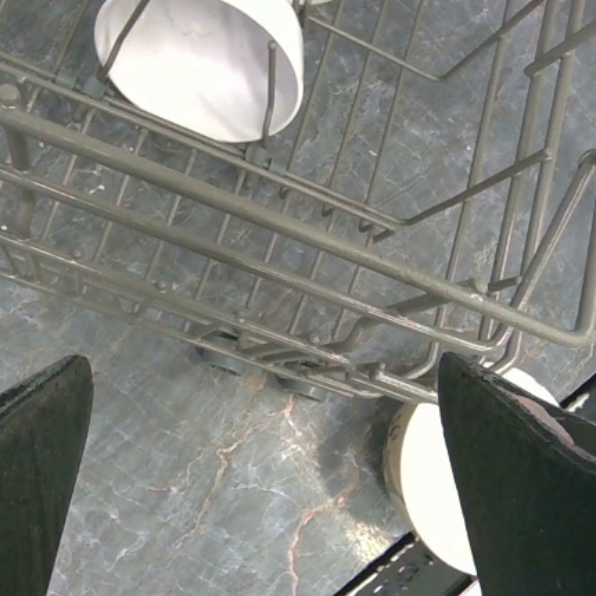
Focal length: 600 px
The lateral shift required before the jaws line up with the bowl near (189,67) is 1.7 inches left.
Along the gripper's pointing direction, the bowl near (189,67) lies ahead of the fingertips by 9.3 inches.
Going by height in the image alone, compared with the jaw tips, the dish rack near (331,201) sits higher.
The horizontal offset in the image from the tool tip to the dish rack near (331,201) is 1.8 inches right.
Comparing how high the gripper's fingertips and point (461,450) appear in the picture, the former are higher.
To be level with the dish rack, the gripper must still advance 8.7 inches.
